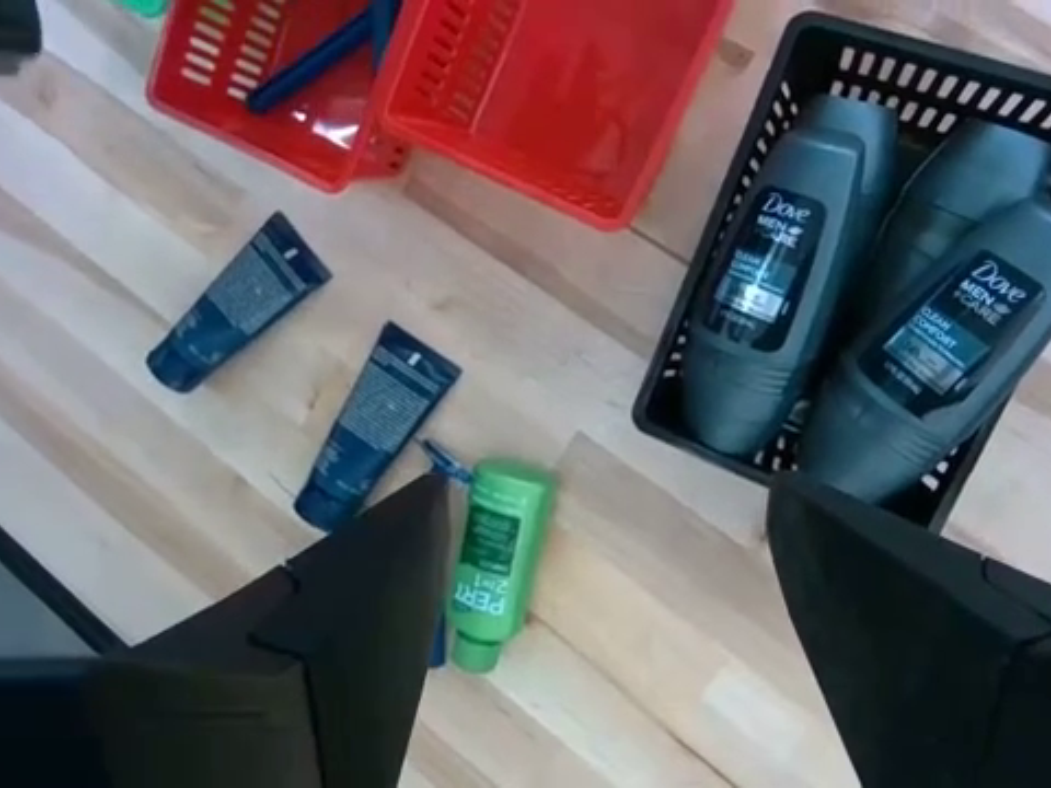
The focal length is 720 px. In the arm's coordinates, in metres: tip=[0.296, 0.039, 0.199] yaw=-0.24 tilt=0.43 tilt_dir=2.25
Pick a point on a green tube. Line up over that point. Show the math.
Green tube: pixel (495, 561)
Spot straight below the gripper: (735, 404)
Gap right in the image ≈ -0.105 m
Gap up in the image ≈ -0.079 m
Image right, in the arm's axes = (cos(yaw), sin(yaw)) = (cos(-0.24), sin(-0.24)) = (0.971, -0.238)
Image up, in the arm's axes = (-sin(yaw), cos(yaw)) = (0.238, 0.971)
Move = gap right × image right + gap up × image up = -0.105 × (0.971, -0.238) + (-0.079) × (0.238, 0.971) = (-0.121, -0.052) m
New position = tip + move = (0.296, 0.039) + (-0.121, -0.052) = (0.175, -0.013) m
Length of the move = √((-0.121)² + (-0.052)²) = 0.132 m
Lined up before the move (within 0.02 m)? 0.132 ≥ 0.02, so no
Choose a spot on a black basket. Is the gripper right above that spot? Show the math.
Black basket: pixel (666, 412)
Spot straight below the gripper: (735, 404)
Gap right in the image ≈ -0.026 m
Gap up in the image ≈ -0.005 m
Image right, in the arm's axes = (cos(yaw), sin(yaw)) = (cos(-0.24), sin(-0.24)) = (0.971, -0.238)
Image up, in the arm's axes = (-sin(yaw), cos(yaw)) = (0.238, 0.971)
Move = gap right × image right + gap up × image up = -0.026 × (0.971, -0.238) + (-0.005) × (0.238, 0.971) = (-0.026, 0.001) m
New position = tip + move = (0.296, 0.039) + (-0.026, 0.001) = (0.270, 0.040) m
Length of the move = √((-0.026)² + 0.001²) = 0.026 m
Lined up (within 0.02 m)? 0.026 ≥ 0.02, so no
